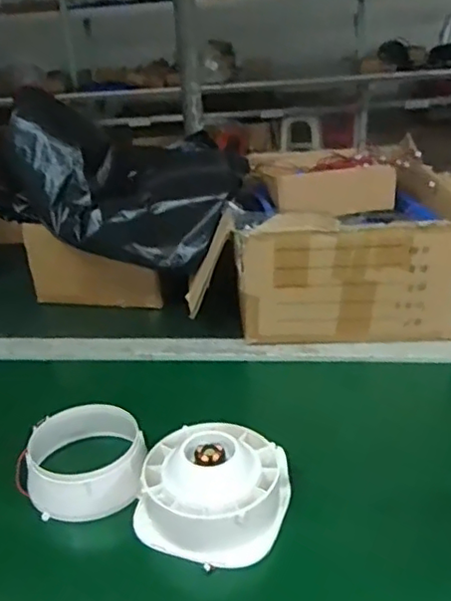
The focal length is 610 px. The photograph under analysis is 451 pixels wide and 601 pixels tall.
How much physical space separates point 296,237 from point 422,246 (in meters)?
0.159

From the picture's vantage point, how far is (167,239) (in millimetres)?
865

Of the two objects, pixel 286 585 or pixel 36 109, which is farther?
pixel 36 109

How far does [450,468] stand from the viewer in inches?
29.46

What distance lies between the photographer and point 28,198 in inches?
33.99

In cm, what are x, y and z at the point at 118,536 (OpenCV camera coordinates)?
(-10.6, 23.5, 60.3)

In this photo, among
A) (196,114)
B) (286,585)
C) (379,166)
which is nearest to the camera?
(286,585)

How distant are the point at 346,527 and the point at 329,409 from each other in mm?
146

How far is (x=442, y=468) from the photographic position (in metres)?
0.750

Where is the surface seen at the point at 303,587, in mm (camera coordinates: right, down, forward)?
(87, 321, 686)

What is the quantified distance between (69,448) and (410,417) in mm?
421

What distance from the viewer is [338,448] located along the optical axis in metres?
0.774

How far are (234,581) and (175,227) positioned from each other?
1.541 feet

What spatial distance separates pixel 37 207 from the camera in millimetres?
865

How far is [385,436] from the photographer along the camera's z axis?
0.774m

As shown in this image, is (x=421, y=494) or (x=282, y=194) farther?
(x=282, y=194)

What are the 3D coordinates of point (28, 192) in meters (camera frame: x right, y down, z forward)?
(-0.283, -0.155, 0.862)

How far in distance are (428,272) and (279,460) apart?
34.2cm

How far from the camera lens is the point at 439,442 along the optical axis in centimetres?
75.9

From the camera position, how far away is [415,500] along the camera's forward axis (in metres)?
0.738

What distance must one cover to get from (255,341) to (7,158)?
0.450m

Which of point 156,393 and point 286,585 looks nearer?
point 286,585

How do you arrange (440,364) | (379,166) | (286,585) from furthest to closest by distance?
(379,166) > (440,364) > (286,585)
